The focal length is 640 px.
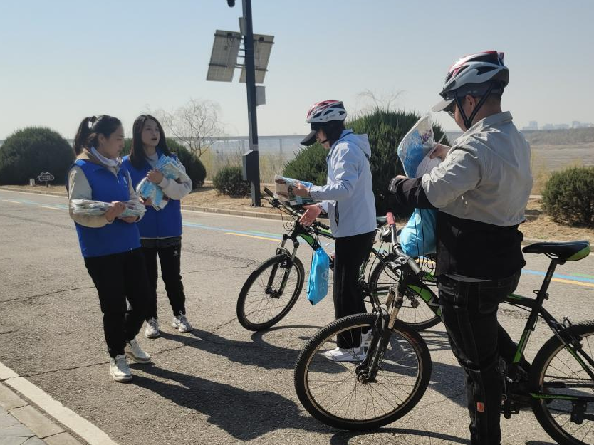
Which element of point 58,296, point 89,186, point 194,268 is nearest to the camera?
point 89,186

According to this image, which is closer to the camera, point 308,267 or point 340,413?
point 340,413

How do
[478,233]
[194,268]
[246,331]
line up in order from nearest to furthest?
[478,233]
[246,331]
[194,268]

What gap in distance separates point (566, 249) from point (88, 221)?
330cm

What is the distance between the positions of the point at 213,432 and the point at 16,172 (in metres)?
36.4

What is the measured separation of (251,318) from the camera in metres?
6.32

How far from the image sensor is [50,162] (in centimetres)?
3761

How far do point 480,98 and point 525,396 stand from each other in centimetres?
169

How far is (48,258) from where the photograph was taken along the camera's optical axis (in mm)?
11027

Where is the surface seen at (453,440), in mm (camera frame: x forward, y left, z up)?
(3839, -972, -1355)

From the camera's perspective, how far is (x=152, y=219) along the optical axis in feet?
20.3

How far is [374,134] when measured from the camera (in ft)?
53.4

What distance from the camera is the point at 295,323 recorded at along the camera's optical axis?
21.5 feet

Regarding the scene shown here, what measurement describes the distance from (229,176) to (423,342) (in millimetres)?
19333

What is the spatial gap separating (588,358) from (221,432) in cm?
231

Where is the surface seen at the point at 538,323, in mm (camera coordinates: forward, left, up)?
(6189, -2420, -1011)

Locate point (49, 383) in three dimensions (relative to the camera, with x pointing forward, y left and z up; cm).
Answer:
(507, 195, -127)

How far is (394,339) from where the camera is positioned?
3.92m

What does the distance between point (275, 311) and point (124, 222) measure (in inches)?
77.0

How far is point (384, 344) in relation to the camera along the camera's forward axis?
3809mm

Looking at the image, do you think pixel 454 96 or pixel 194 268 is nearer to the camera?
pixel 454 96

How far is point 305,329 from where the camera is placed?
633cm

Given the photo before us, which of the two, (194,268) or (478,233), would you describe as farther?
(194,268)
